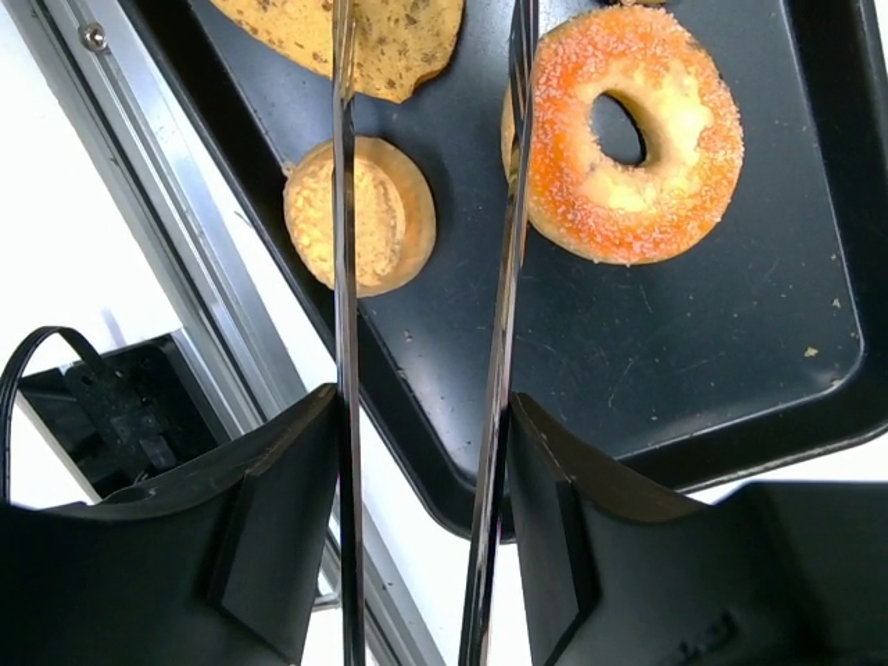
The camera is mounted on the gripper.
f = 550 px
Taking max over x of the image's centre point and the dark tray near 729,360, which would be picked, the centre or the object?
the object
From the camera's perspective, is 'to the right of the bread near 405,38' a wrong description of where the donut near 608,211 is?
no
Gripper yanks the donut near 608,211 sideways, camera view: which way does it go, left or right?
left
